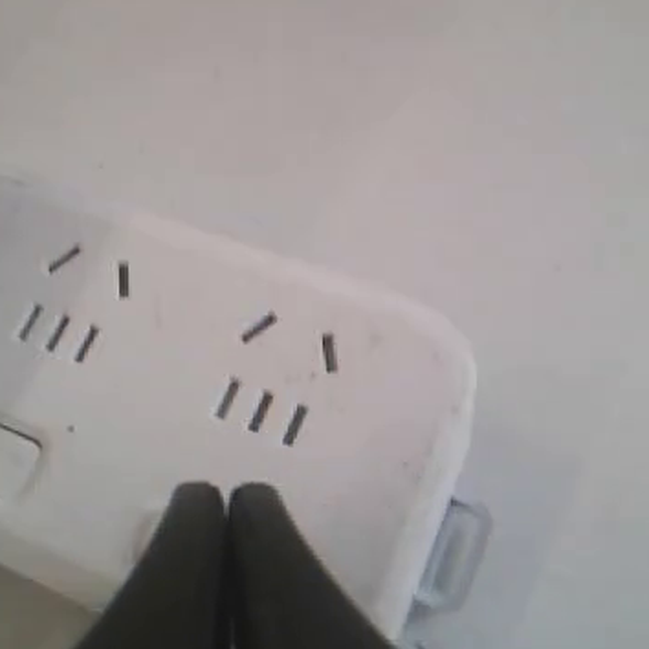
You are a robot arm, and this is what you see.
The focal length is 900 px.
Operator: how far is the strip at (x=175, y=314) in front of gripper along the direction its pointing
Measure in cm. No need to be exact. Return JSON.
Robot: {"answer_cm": 4}
